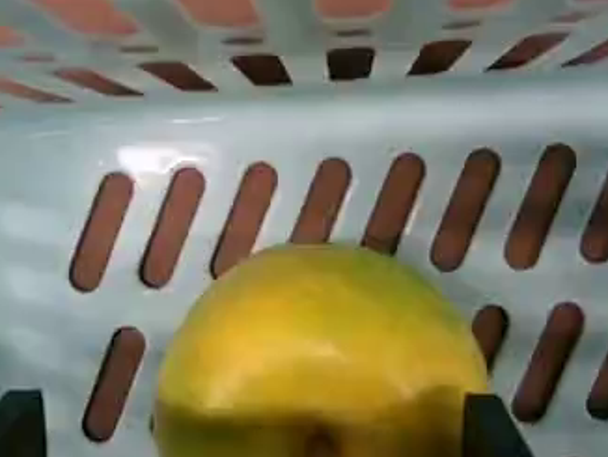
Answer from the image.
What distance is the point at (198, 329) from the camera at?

0.167 metres, roughly.

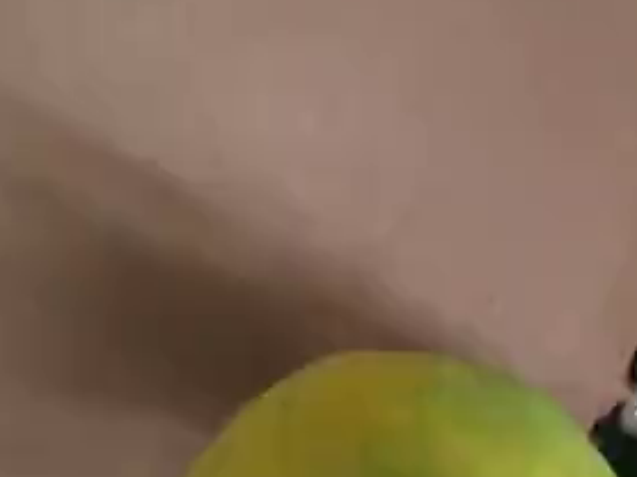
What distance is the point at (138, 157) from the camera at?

0.455 metres, roughly.

